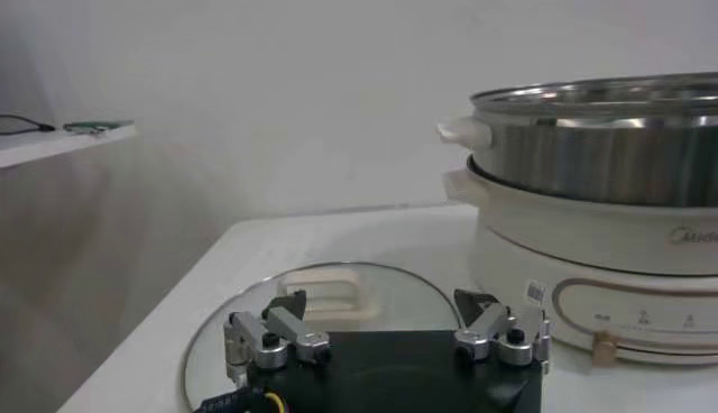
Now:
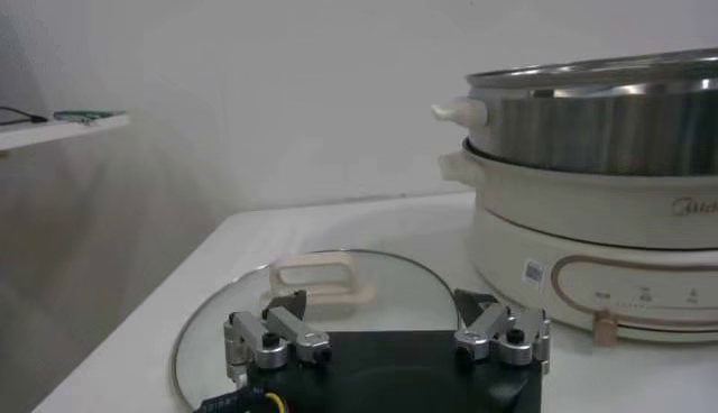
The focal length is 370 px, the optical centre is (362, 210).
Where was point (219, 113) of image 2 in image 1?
[224, 123]
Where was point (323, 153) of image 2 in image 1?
[327, 163]
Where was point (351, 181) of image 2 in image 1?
[354, 191]
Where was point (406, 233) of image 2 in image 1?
[409, 246]
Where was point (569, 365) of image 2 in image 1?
[568, 382]
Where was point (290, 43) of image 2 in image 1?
[295, 55]
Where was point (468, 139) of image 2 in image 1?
[472, 158]
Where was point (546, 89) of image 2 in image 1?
[549, 117]
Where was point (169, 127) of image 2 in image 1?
[175, 136]
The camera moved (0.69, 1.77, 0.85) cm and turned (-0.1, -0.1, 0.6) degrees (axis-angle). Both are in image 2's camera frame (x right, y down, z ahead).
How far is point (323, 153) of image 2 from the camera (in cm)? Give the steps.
Same point in image 1: (327, 163)
Lens distortion: small
Without the rotation = (327, 163) rotated by (0.1, 0.1, -0.6) degrees = (327, 163)
Parallax in y = 163 − 153 = 10 px
Pixels from centre = 163 − 210 = -47 px
Depth = (focal length × move down − pixels from centre × move ahead) / parallax = (370 × 1.77 − (-47) × 0.85) / 10 = (654.9 − (-39.95)) / 10 = 694.85 / 10 = 69.5 cm
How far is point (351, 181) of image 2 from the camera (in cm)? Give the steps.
Same point in image 1: (354, 191)
Lens distortion: small
Without the rotation = (354, 191) rotated by (0.1, 0.1, -0.6) degrees = (354, 190)
Parallax in y = 190 − 181 = 9 px, too small to triangulate
Depth by eye ≈ 71.1 cm
